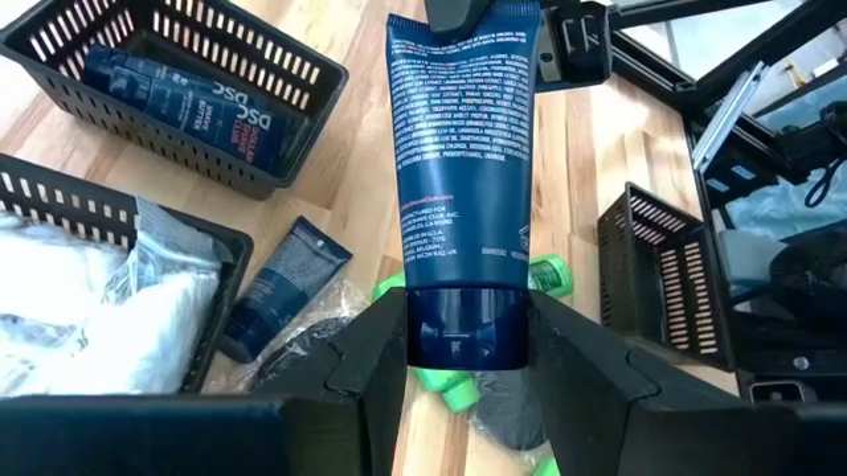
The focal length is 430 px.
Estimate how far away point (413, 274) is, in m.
0.100
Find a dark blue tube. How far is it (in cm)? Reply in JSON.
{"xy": [459, 83], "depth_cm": 10.6}
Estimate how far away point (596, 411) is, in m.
0.068
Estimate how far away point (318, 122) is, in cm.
27.4
